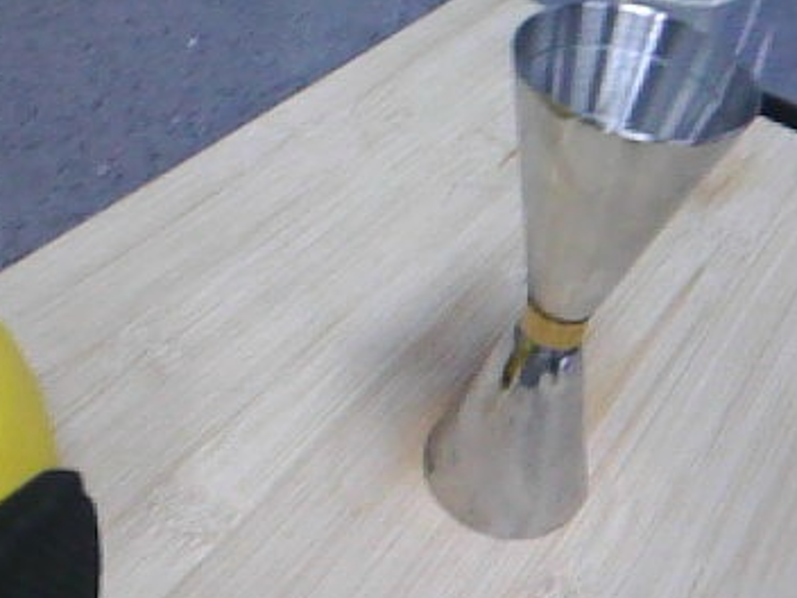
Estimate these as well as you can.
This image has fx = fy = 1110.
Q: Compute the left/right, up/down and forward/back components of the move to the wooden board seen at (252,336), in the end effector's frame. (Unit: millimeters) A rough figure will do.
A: left: 61, down: 55, forward: 170
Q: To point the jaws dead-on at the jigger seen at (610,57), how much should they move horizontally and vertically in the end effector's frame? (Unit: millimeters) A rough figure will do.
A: right: 26, up: 27
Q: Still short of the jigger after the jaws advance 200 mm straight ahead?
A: No.
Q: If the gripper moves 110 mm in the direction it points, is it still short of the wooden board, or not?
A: Yes.
